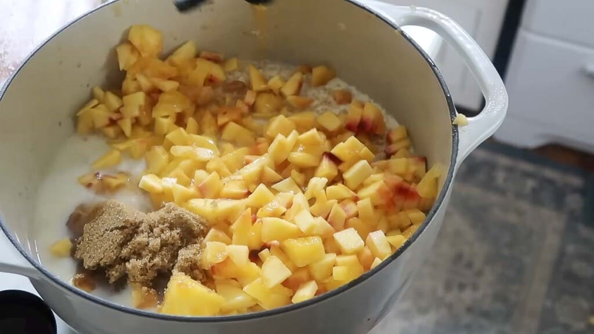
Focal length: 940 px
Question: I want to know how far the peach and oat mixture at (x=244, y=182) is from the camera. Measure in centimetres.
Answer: 57.4 centimetres

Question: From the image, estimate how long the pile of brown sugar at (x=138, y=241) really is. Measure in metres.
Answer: 0.070 metres

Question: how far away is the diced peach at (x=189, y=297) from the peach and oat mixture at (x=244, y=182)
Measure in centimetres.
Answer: 11.0 centimetres

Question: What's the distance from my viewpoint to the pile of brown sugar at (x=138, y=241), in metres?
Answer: 0.517 metres

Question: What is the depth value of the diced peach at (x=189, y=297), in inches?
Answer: 19.0 inches

